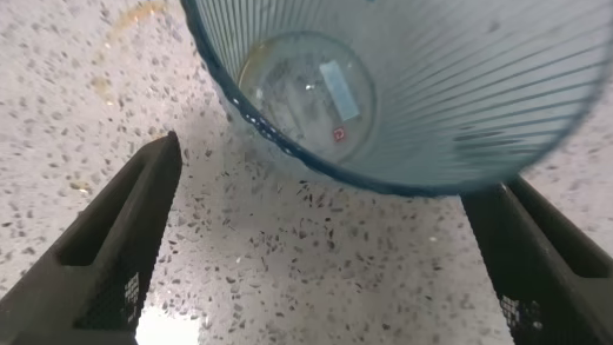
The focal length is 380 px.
Input: From the camera, how far is the spot at (x=604, y=143)?
Output: I'd estimate 0.202 m.
Input: From the camera, how far is the spot at (x=5, y=180)?
Output: I'd estimate 0.147 m.
Input: From the camera, how far is the spot at (x=387, y=240)?
Output: I'd estimate 0.177 m.
Input: From the camera, how far is the spot at (x=52, y=45)?
Output: I'd estimate 0.154 m.
